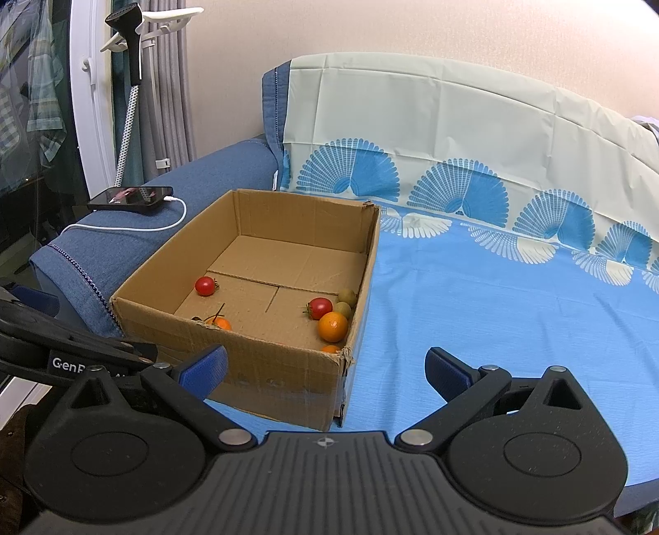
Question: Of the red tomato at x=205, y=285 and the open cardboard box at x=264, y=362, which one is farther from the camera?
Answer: The red tomato lies farther out.

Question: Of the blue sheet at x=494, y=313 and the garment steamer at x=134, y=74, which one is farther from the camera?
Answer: The garment steamer lies farther out.

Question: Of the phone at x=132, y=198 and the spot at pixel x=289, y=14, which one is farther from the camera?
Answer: The spot at pixel x=289, y=14 lies farther out.

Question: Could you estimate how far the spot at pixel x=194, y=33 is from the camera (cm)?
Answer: Estimated at 81.2 cm.

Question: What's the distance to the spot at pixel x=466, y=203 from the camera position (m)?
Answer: That's 0.725 m.

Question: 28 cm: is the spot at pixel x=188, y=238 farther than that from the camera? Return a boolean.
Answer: True

